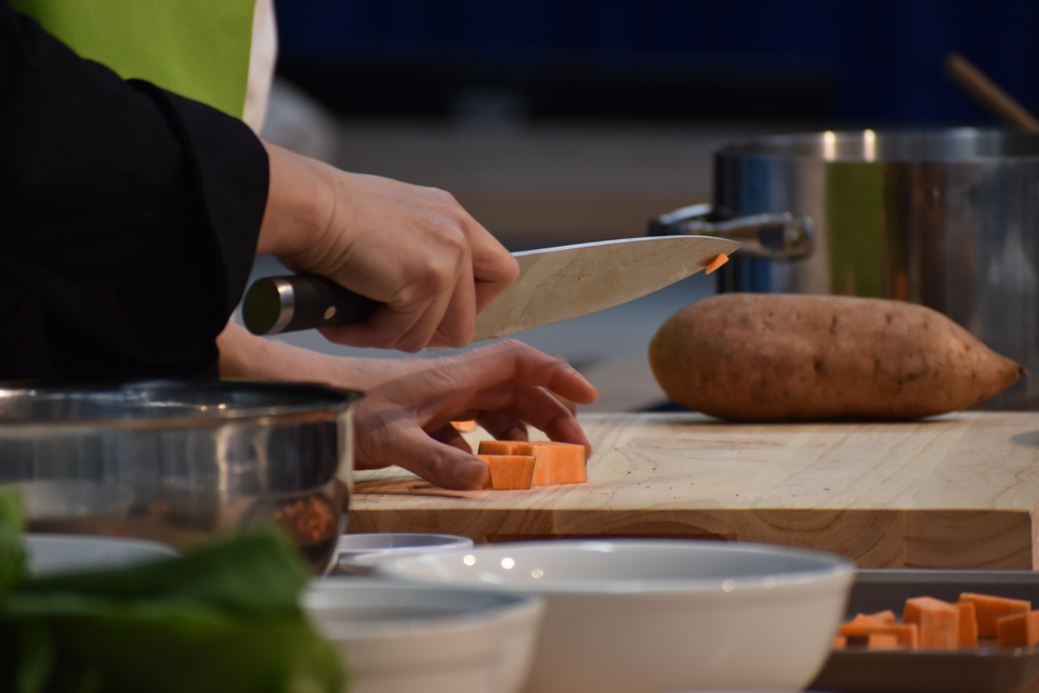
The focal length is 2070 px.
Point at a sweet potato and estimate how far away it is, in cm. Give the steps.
Location: (822, 358)
Edges: (649, 352), (1023, 368)
Size in the image = sqrt((1023 - 649)**2 + (368 - 352)**2) = 374 px
Physical size ~ 22.4 cm
Depth = focal length * physical size / size in the image = 2070 * 22.4 / 374 = 124.0 cm
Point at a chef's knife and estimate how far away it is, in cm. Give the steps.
Location: (514, 305)
Edges: (246, 314), (735, 249)
Size in the image = sqrt((735 - 246)**2 + (314 - 249)**2) = 493 px
Physical size ~ 26.5 cm
Depth = focal length * physical size / size in the image = 2070 * 26.5 / 493 = 111.3 cm
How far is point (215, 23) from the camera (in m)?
1.246
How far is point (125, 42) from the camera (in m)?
1.177
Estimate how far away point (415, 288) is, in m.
0.971
